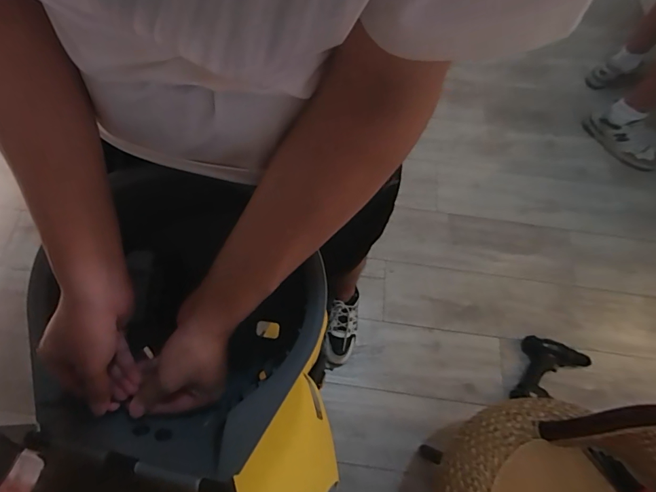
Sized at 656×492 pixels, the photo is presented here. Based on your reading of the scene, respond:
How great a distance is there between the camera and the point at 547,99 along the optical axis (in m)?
1.68

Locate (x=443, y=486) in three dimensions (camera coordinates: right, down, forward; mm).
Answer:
(229, 493, 894)

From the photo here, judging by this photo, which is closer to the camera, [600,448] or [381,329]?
[600,448]

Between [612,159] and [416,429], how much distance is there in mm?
1119

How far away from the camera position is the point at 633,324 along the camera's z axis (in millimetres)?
1319

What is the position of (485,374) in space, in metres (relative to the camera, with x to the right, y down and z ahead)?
(0.431, 0.360, 1.237)

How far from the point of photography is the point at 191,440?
0.39 m

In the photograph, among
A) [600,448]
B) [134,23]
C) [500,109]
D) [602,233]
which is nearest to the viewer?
[134,23]

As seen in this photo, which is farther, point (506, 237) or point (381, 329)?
point (506, 237)

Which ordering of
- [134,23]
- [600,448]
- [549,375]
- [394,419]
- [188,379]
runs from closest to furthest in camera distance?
[134,23] → [188,379] → [600,448] → [394,419] → [549,375]

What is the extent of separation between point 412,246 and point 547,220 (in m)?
0.45

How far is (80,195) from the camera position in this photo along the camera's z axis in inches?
12.45

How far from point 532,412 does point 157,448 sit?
806 mm

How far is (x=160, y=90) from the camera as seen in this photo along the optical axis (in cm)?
27.7

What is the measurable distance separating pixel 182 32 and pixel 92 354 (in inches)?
10.91

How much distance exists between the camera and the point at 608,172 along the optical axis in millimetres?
1512

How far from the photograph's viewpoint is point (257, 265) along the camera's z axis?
0.35 meters

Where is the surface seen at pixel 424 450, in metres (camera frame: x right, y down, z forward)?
(0.242, 0.533, 1.132)

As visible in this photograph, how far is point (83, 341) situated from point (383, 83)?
12.19 inches

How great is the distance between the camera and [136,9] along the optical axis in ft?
0.64

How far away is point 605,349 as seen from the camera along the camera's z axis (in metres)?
1.28

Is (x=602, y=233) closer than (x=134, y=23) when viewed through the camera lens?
No

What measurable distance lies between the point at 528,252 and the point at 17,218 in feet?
5.31
